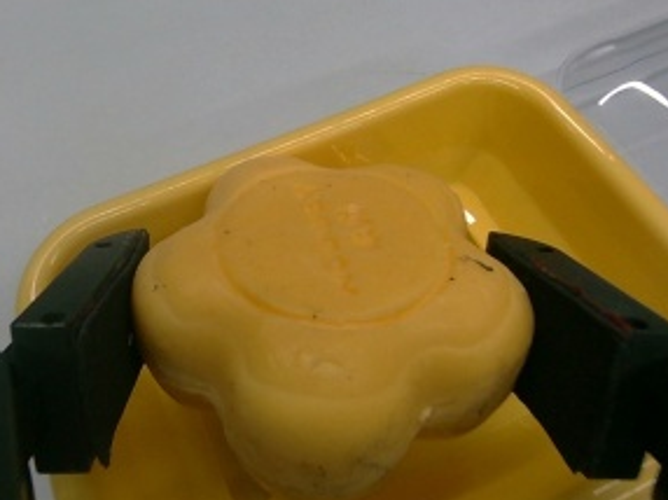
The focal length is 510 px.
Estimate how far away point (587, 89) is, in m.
0.162
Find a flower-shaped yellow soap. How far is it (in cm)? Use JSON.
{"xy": [332, 321], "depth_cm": 6.6}
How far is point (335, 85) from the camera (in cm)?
16.9
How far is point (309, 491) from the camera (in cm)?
6.3
